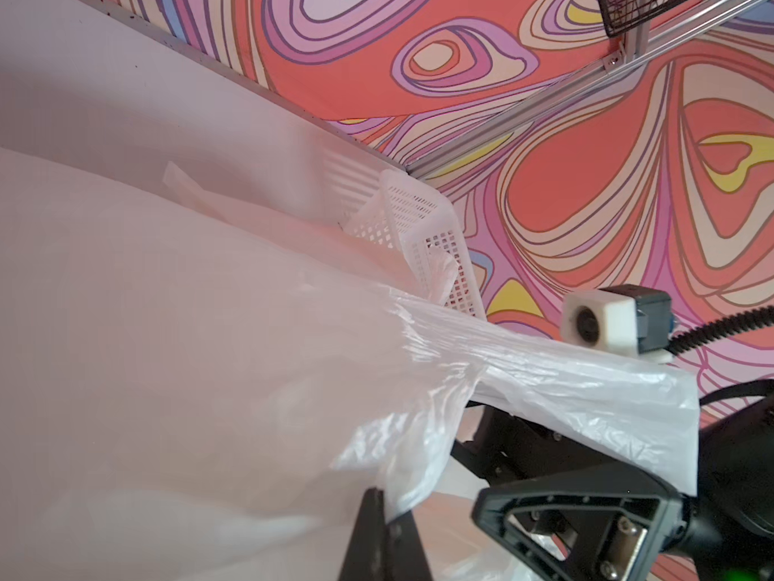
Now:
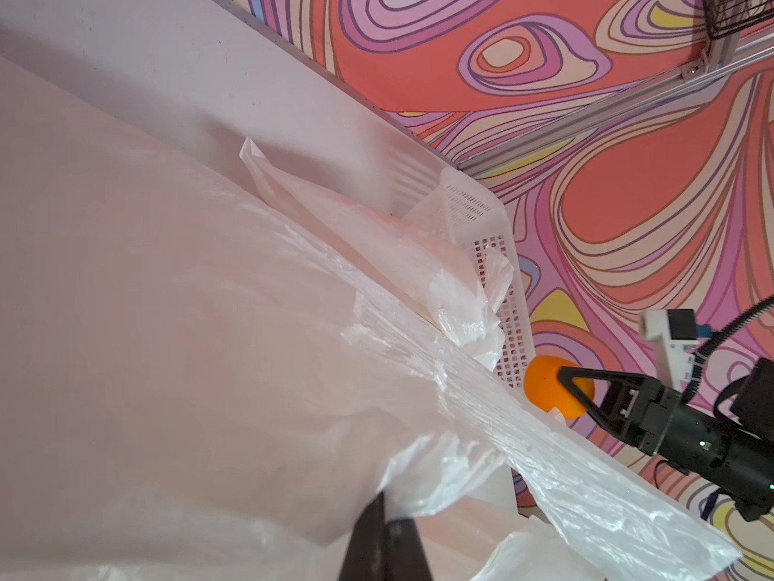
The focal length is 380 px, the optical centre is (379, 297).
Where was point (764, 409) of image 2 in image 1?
moved
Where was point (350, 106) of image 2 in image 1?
[286, 119]
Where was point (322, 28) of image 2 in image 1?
[249, 43]
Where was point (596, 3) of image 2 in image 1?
[514, 4]
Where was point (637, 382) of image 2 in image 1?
moved
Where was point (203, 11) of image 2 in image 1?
[115, 34]
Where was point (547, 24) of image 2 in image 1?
[472, 27]
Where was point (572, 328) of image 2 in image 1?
[528, 315]
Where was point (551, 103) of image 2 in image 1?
[487, 101]
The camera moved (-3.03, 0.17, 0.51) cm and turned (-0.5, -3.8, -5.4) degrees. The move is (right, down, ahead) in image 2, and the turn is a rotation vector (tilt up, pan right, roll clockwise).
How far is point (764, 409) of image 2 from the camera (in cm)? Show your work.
Same point in image 1: it moved, so can't triangulate
Estimated depth ≈ 34.8 cm
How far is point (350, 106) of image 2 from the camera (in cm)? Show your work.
Same point in image 1: (286, 119)
Lens distortion: small, but non-square pixels can throw off triangulation
Estimated depth ≈ 52.7 cm
